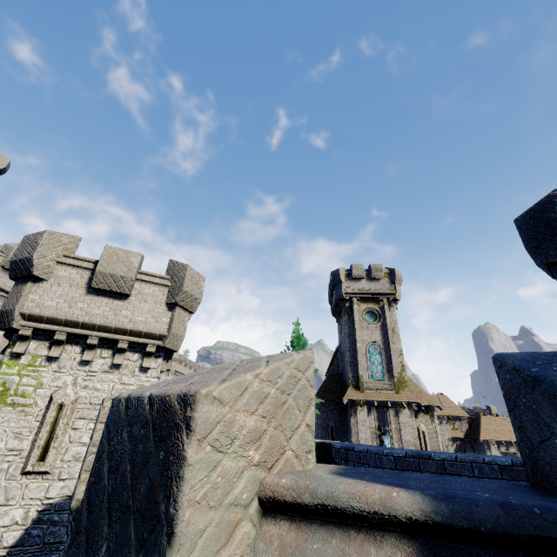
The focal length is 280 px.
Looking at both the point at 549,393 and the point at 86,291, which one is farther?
the point at 86,291

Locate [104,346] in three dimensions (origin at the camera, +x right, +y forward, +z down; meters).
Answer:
(-6.59, 10.57, 2.59)

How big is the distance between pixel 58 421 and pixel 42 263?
18.0ft

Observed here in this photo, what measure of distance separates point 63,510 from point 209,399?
36.1ft

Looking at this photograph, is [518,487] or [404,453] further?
[404,453]

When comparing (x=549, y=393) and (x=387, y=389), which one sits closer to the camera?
(x=549, y=393)

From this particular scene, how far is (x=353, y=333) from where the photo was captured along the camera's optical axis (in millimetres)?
30500

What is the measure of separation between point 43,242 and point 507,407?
526 inches

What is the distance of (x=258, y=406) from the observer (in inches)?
78.4

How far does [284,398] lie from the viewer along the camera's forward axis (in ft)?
7.27

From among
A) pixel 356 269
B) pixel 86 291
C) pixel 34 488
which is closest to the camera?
pixel 34 488

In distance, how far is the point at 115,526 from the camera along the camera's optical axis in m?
1.73

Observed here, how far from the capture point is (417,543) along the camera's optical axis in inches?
58.8

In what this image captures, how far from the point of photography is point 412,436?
2545 cm

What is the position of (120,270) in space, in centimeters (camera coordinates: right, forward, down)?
(-622, 1096, -33)

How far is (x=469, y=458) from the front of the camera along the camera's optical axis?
184 inches

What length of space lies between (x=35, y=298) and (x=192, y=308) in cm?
547

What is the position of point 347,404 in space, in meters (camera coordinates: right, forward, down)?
(7.00, 28.16, 12.71)

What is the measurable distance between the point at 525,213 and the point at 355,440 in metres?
24.0

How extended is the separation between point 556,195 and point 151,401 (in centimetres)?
1169

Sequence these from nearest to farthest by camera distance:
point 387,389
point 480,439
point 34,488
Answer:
1. point 34,488
2. point 387,389
3. point 480,439

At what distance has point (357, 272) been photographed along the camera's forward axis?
107 feet

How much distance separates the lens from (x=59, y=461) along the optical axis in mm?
8805
